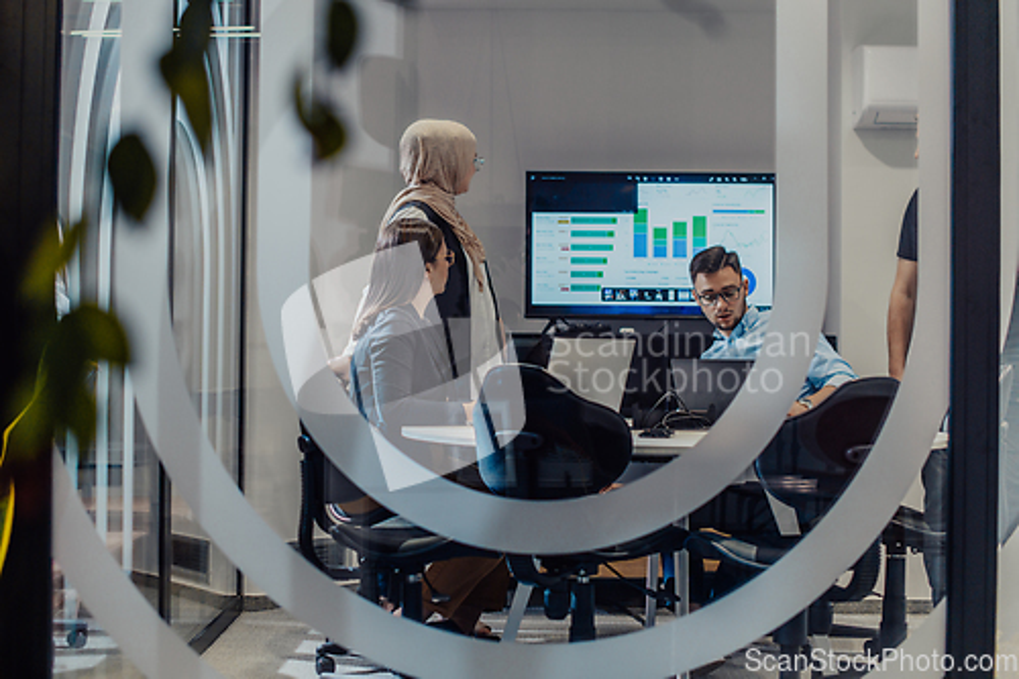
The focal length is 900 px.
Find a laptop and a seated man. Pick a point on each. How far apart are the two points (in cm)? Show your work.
Laptop: at (708, 384), depth ≈ 341.1 cm
Seated man: at (746, 345), depth ≈ 287.8 cm
Difference across the image ≈ 15.1 cm
Depth difference = 341.1 − 287.8 = 53.3 cm
Total distance = √(difference across the image² + depth difference²) = √(15.1² + 53.3²) = 55.4 cm
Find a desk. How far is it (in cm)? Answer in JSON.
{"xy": [638, 441], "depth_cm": 295.8}
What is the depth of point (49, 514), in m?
2.226
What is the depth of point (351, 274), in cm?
307.1
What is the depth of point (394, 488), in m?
2.660
